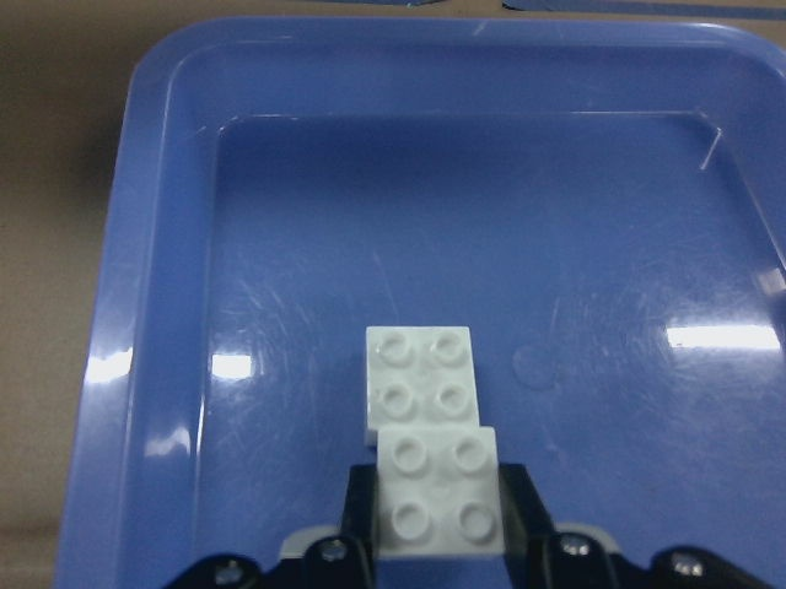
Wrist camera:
Give your best guess for how wide the block at (419, 367) is. Use centimeters. Roughly is fine.
Answer: 3 cm
